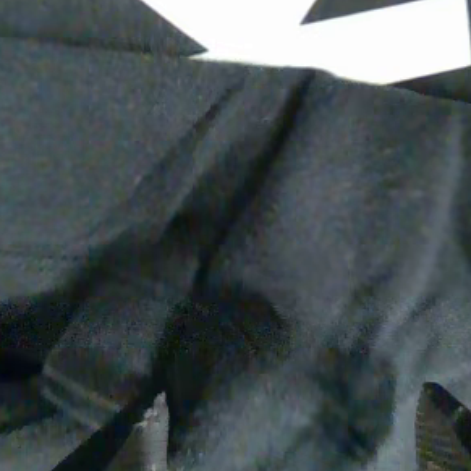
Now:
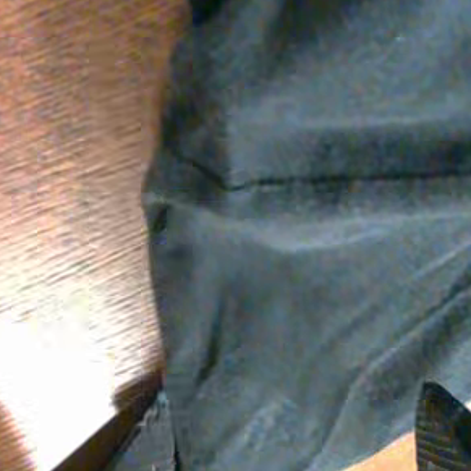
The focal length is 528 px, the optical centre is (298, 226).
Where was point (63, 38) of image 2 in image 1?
out of view
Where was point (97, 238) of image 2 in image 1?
out of view
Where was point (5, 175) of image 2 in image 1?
out of view
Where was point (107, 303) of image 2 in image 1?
out of view
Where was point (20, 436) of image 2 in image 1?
out of view
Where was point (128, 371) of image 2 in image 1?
out of view
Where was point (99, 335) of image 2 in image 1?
out of view
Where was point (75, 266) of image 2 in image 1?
out of view
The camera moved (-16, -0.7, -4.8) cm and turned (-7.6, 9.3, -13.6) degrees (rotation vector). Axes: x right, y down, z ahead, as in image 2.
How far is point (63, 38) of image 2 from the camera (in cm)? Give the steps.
Same point in image 1: out of view, so can't triangulate
Depth by eye ≈ 10.5 cm
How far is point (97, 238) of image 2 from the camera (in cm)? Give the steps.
Same point in image 1: out of view, so can't triangulate
Depth by eye ≈ 12.8 cm
